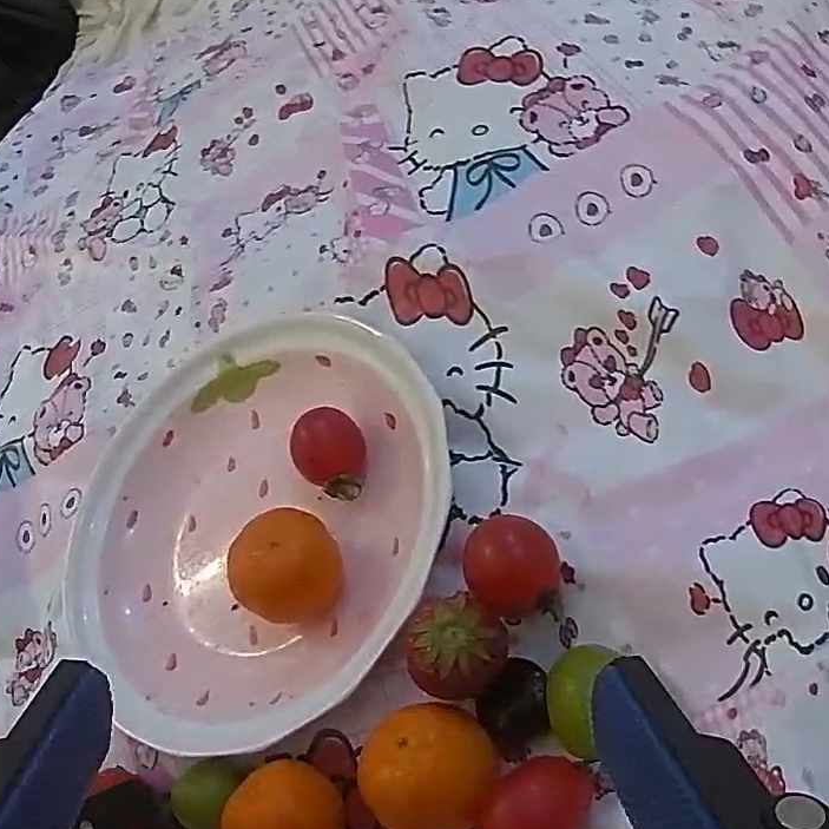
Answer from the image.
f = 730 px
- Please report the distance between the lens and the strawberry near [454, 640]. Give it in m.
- 0.208 metres.
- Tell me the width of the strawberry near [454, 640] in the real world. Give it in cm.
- 3.1 centimetres.
